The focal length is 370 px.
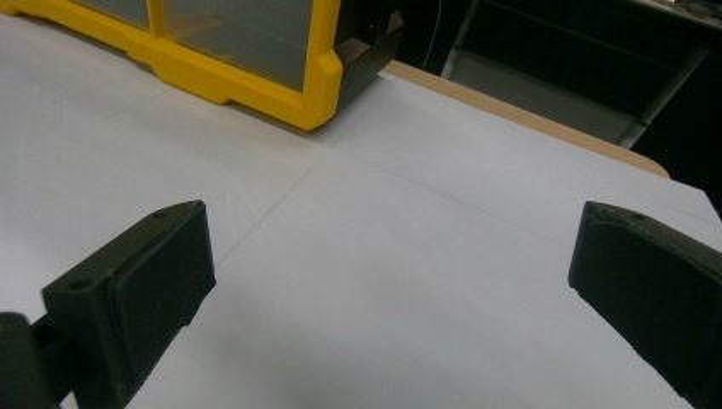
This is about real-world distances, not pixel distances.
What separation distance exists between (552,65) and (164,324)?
1600mm

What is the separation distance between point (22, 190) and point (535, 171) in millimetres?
306

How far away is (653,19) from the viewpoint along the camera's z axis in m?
0.837

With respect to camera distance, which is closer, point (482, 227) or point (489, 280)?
point (489, 280)

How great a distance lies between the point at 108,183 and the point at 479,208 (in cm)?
20.5

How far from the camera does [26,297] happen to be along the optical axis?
132mm

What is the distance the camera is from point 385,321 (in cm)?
15.8

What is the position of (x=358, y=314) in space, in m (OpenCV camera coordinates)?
(-0.001, 0.047, 0.158)

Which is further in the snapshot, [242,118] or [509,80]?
[509,80]

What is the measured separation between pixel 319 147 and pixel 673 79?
1.507 metres

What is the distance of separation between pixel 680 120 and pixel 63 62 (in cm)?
171.4

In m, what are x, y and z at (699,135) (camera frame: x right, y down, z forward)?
(1.209, -0.245, 1.313)

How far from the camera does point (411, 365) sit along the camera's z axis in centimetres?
14.6

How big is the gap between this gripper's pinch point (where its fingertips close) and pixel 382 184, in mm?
116

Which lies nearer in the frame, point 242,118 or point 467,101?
point 242,118

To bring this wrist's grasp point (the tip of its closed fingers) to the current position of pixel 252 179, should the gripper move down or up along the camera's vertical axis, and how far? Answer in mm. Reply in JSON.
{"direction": "up", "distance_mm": 20}

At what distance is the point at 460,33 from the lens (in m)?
1.408

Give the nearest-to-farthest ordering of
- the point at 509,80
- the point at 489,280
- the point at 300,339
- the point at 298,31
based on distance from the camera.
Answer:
the point at 300,339, the point at 489,280, the point at 298,31, the point at 509,80

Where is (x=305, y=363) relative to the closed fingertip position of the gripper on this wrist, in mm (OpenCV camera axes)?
(-29, 53, 26)

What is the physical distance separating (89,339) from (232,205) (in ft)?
0.471

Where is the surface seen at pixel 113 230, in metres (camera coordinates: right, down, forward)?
(-0.109, 0.012, 0.162)

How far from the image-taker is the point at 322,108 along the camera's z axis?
0.224 meters

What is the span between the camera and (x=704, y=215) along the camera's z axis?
28.1 cm

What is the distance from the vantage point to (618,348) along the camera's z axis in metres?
0.172

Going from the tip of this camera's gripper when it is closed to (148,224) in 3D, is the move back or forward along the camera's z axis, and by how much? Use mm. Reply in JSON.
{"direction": "back", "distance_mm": 45}

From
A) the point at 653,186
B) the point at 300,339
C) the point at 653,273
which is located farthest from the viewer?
the point at 653,186

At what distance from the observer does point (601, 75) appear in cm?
132.0
